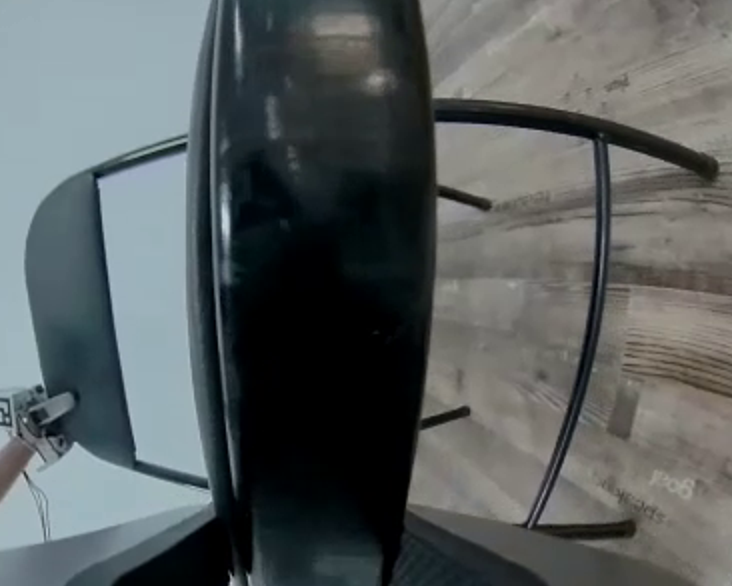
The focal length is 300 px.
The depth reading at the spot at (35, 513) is 47.6 centimeters.
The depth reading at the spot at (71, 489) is 54.2 centimeters.
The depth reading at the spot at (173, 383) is 67.1 centimeters.
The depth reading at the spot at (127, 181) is 61.6 centimeters.
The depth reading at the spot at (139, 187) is 62.9 centimeters.
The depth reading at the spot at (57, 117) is 53.1 centimeters.
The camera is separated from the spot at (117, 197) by 60.9 centimeters.
